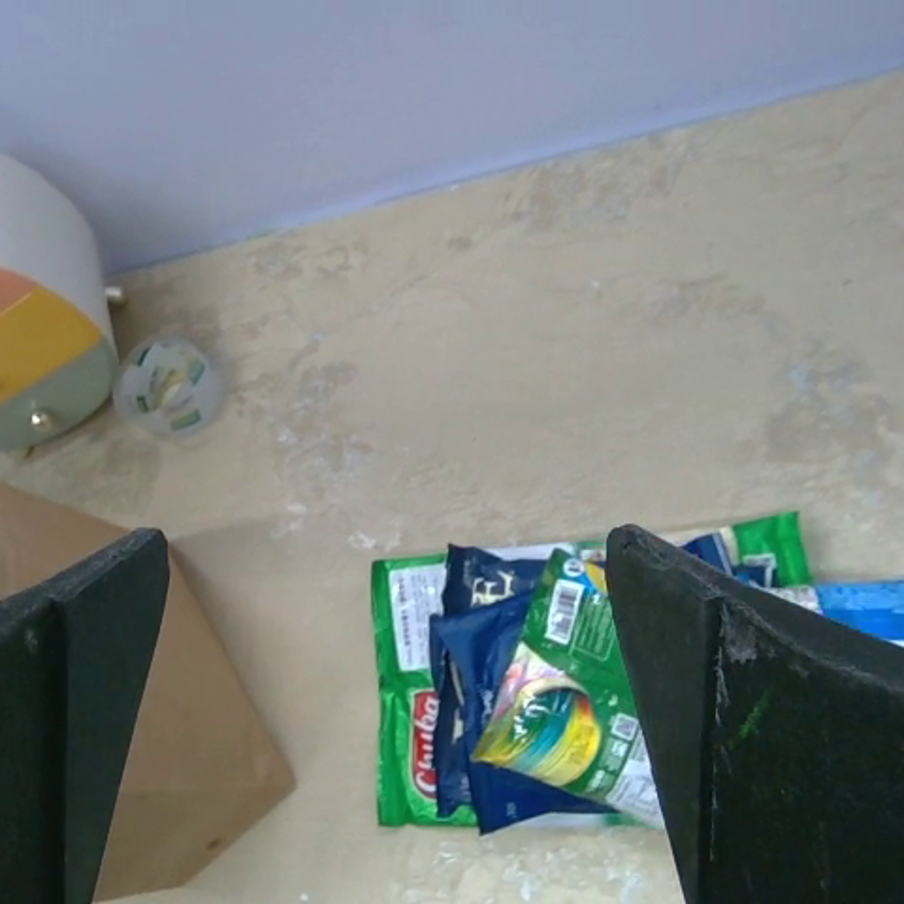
Query: how far are the fingertips from the paper bag at column 204, row 773? Tell me briefly.
Result: About 407 mm.
